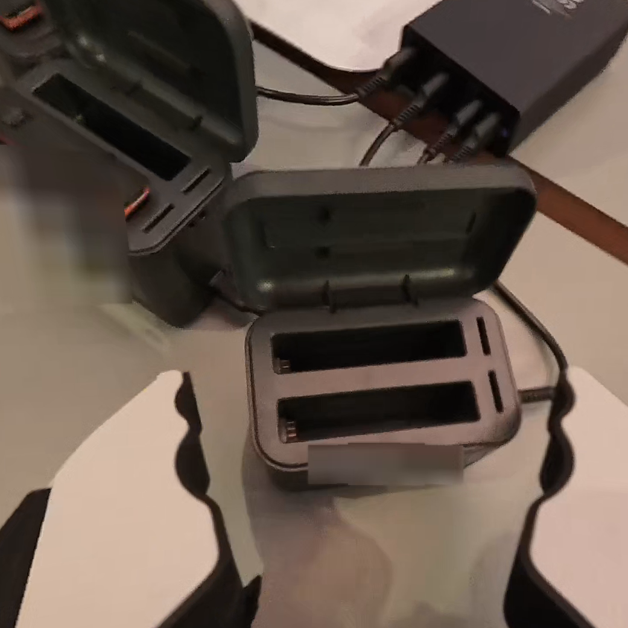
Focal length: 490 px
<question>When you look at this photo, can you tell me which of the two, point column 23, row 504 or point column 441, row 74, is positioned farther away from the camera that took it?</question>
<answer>point column 441, row 74</answer>
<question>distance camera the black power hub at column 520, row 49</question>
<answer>9.0 inches</answer>
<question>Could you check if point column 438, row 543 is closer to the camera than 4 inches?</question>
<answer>no</answer>
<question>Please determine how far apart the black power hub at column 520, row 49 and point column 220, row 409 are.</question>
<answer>8.0 inches</answer>
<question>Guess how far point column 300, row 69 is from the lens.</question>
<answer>10.3 inches</answer>
